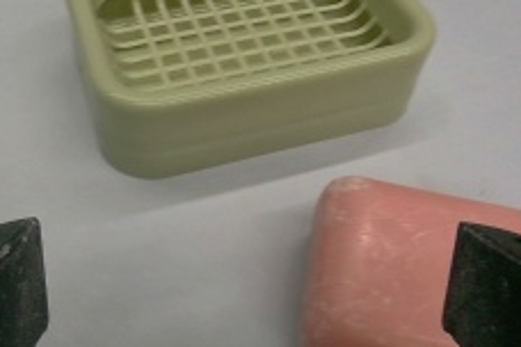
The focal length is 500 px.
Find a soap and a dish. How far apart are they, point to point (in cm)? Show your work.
Soap: pixel (410, 286), depth ≈ 12.4 cm
Dish: pixel (250, 53), depth ≈ 18.5 cm
Gap in the image plane ≈ 8.5 cm
Depth gap = 18.5 - 12.4 = 6.1 cm
Straight-line distance = √(gap in the image plane² + depth gap²) = √(8.5² + 6.1²) = 10.5 cm
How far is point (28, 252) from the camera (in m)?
0.087
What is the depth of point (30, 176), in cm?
17.2
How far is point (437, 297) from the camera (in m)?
0.122
